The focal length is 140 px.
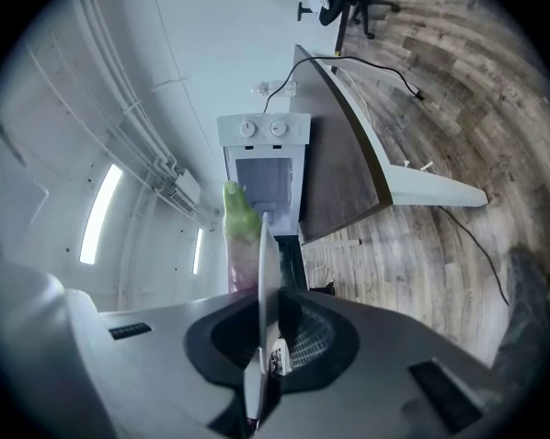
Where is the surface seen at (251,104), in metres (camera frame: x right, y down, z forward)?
(-0.351, -1.723, 1.699)

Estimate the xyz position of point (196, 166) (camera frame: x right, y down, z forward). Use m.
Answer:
(-1.868, -1.252, 2.919)

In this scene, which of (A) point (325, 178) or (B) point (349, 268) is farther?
(B) point (349, 268)

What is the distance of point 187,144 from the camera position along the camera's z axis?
89.83 inches

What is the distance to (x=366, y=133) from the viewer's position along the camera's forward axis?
16.5cm

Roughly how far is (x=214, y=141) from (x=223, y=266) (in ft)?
11.808

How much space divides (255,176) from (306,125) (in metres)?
0.398

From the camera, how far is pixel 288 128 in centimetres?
30.6

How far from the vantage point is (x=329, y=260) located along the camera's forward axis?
200.2 cm

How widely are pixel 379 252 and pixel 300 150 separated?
1.099 metres

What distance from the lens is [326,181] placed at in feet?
0.920

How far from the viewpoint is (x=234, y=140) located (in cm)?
32.4

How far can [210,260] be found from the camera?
4321 millimetres

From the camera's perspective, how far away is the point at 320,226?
0.338m

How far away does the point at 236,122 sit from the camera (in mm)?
294

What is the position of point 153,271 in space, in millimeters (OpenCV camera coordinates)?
(-2697, 1163, 2395)

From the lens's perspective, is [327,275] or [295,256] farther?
[327,275]

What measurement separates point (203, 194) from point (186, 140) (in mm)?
2112

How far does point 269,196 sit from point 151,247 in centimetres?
320.3

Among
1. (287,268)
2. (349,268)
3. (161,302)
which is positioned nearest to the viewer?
(287,268)

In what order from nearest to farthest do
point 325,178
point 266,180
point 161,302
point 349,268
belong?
point 325,178, point 266,180, point 349,268, point 161,302

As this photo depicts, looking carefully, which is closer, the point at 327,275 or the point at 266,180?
the point at 266,180

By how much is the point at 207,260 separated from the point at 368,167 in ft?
16.477
